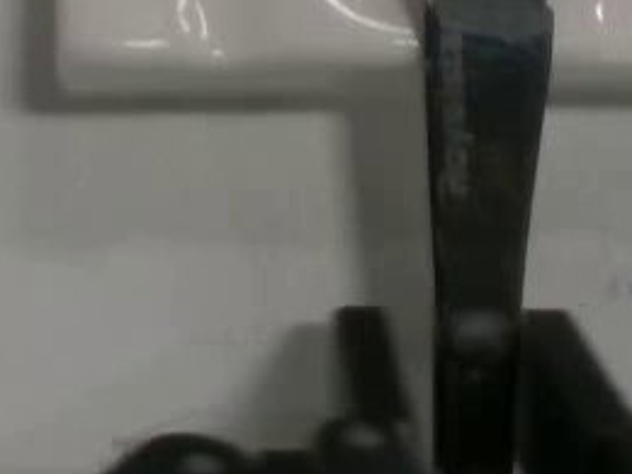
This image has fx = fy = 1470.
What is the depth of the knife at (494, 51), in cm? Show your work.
Real span ≈ 1.6 cm
Edge pixels: (424, 51), (550, 51)
Span in pixels = 550 - 424 = 126 px
Depth = focal length · real span / span in pixels = 1470 · 1.6 / 126 = 18.7 cm
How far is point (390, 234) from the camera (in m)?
0.207
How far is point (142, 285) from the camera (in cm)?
20.3
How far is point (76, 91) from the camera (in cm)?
19.8
